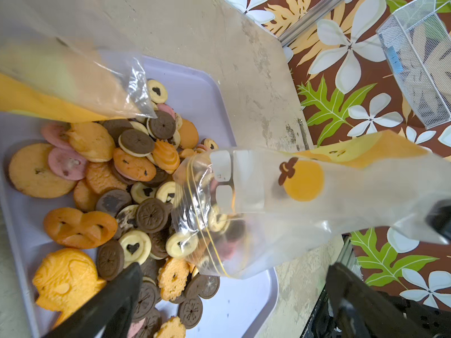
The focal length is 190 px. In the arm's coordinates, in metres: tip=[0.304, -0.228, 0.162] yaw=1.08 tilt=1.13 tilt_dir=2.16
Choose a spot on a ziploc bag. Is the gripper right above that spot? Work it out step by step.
Ziploc bag: at (52, 65)
Spot straight below the gripper: (132, 270)
Gap right in the picture ≈ -0.098 m
Gap up in the picture ≈ 0.097 m
Picture right, in the arm's axes = (cos(yaw), sin(yaw)) = (cos(1.08), sin(1.08)) = (0.471, 0.882)
Picture up, in the arm's axes = (-sin(yaw), cos(yaw)) = (-0.882, 0.471)
Move = gap right × picture right + gap up × picture up = -0.098 × (0.471, 0.882) + 0.097 × (-0.882, 0.471) = (-0.132, -0.041) m
New position = tip + move = (0.304, -0.228) + (-0.132, -0.041) = (0.172, -0.269) m
Length of the move = √((-0.132)² + (-0.041)²) = 0.138 m
Lined up (within 0.02 m)? 0.138 ≥ 0.02, so no
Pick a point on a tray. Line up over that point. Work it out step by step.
Tray: at (238, 310)
Spot straight below the gripper: (132, 270)
Gap right in the picture ≈ 0.152 m
Gap up in the picture ≈ -0.048 m
Picture right, in the arm's axes = (cos(yaw), sin(yaw)) = (cos(1.08), sin(1.08)) = (0.471, 0.882)
Picture up, in the arm's axes = (-sin(yaw), cos(yaw)) = (-0.882, 0.471)
Move = gap right × picture right + gap up × picture up = 0.152 × (0.471, 0.882) + (-0.048) × (-0.882, 0.471) = (0.114, 0.111) m
New position = tip + move = (0.304, -0.228) + (0.114, 0.111) = (0.418, -0.117) m
Length of the move = √(0.114² + 0.111²) = 0.159 m
Lined up to begin with (within 0.02 m)? 0.159 ≥ 0.02, so no
